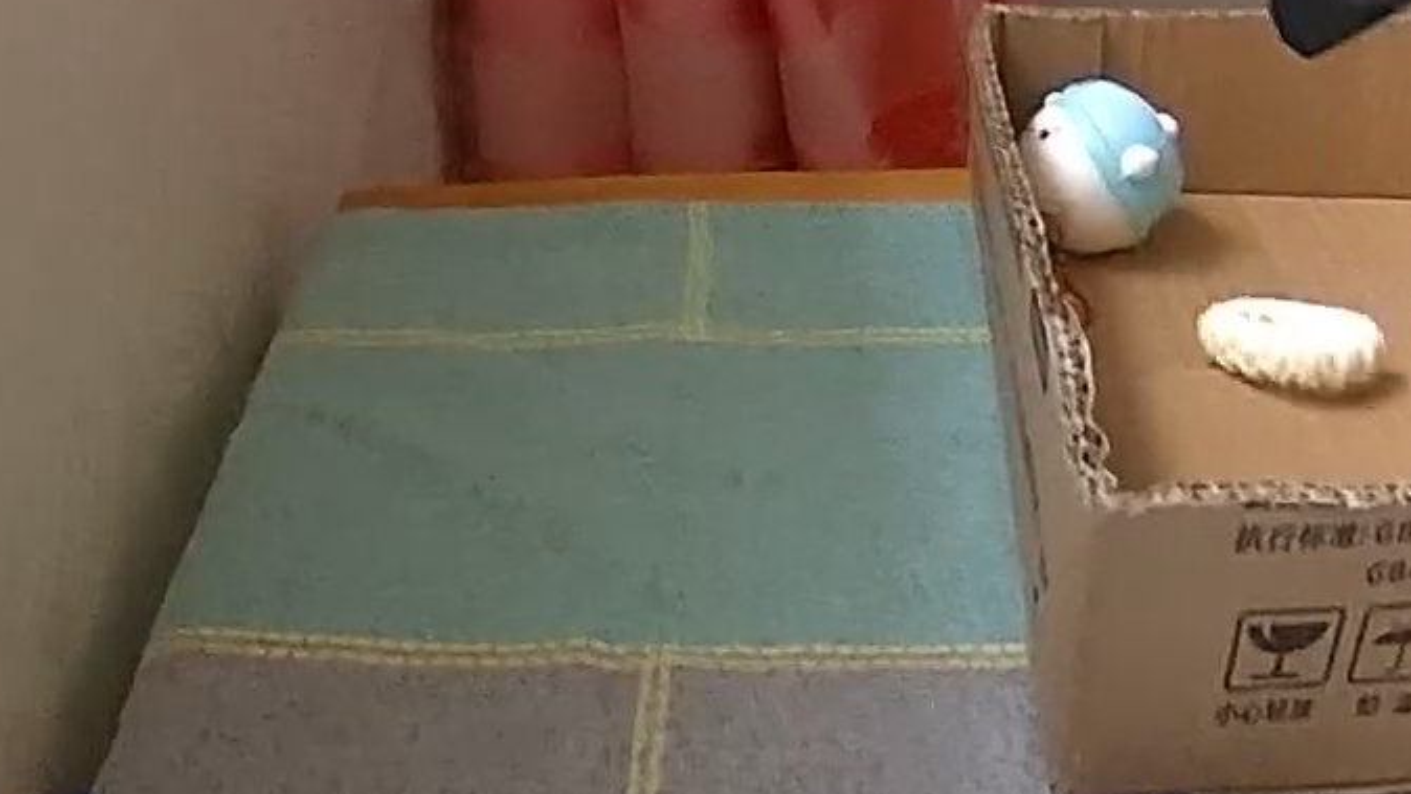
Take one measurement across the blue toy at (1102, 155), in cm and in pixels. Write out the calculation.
Physical span ≈ 4.9 cm
Opposite edges: (1087, 77), (1122, 250)
Span in the image = √((1122 - 1087)² + (250 - 77)²) = 177 px
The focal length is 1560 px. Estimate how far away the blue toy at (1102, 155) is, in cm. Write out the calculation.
Depth = focal length · physical span / span in the image = 1560 · 4.9 / 177 = 43.2 cm
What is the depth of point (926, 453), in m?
0.385
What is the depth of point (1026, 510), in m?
0.328
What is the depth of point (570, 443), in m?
0.397
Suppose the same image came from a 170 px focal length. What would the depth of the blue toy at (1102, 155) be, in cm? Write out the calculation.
Depth = focal length · physical span / span in the image = 170 · 4.9 / 177 = 4.7 cm
